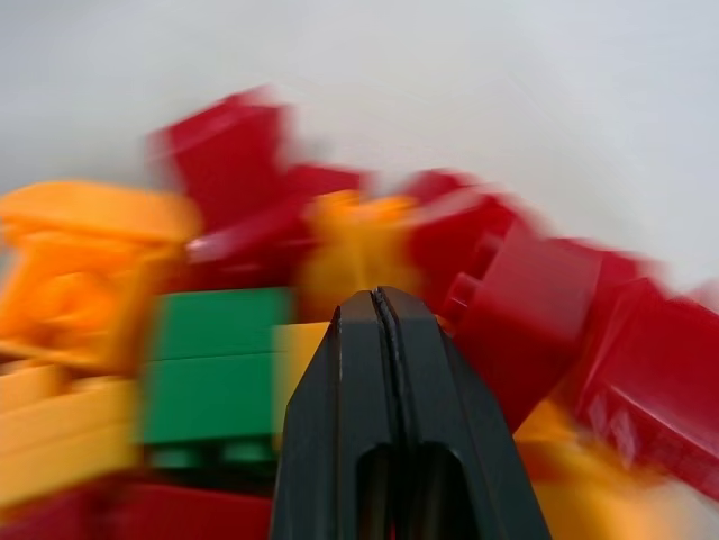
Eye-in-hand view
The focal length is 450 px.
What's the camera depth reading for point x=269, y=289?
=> 10.6 cm.
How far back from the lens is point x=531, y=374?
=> 8.5 cm.
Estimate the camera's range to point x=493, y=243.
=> 9.7 cm.
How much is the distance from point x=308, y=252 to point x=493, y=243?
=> 4.6 cm.
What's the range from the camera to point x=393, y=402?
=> 6.4 cm.
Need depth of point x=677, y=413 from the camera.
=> 8.3 cm.
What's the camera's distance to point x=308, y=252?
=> 11.6 cm.
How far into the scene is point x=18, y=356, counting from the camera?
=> 10.6 cm.
